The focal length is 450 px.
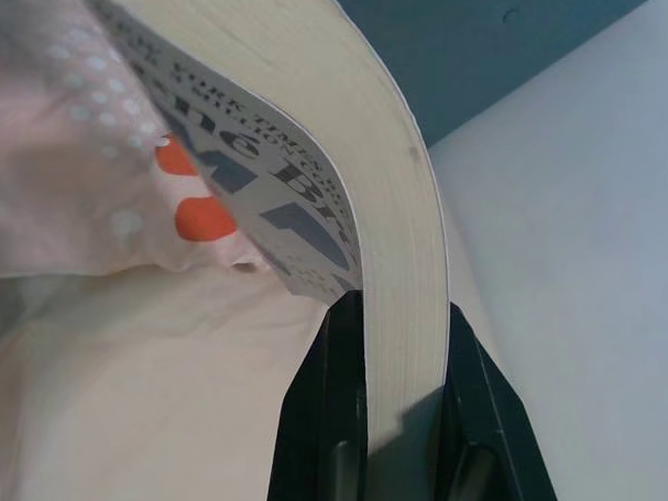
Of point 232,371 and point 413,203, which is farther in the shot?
point 232,371

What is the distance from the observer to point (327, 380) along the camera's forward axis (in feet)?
0.232

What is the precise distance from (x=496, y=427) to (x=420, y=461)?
0.62 inches

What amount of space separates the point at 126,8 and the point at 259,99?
2.8cm

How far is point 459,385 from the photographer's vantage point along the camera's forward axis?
0.068 m

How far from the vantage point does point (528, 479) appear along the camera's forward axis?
5.9cm

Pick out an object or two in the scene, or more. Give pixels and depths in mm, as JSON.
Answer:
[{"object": "page block", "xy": [361, 186], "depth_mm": 75}]

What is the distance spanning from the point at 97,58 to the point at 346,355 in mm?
432

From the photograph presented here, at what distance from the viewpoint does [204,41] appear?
76 millimetres

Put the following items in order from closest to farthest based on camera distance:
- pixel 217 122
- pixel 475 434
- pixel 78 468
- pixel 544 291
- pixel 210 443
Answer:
pixel 475 434
pixel 217 122
pixel 78 468
pixel 210 443
pixel 544 291

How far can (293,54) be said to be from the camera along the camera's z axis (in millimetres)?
74

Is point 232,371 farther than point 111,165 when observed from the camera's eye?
Yes

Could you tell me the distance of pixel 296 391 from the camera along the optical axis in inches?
2.74

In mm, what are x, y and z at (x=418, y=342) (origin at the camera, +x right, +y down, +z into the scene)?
(14, 15, 72)

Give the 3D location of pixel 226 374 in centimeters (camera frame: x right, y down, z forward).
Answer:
(-11.5, 13.2, 47.9)

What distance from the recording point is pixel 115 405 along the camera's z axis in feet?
1.293

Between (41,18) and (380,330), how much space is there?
1.533ft

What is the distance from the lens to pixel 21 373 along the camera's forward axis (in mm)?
363
